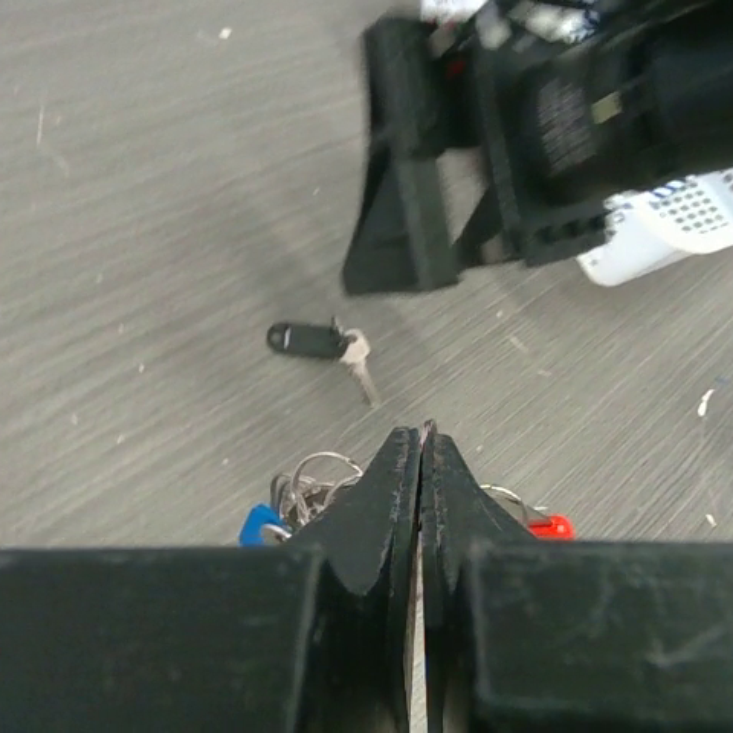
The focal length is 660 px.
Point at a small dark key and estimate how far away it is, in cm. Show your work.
Location: (297, 339)
Edge pixels: (268, 341), (345, 341)
Span in the image = 345 - 268 = 77 px
Physical span: about 4.6 cm
Distance from the camera = focal length * physical span / span in the image = 660 * 4.6 / 77 = 39.4 cm
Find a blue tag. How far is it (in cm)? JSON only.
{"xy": [264, 515], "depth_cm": 34.1}
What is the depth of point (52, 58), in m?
0.44
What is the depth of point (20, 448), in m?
0.32
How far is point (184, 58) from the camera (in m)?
0.48
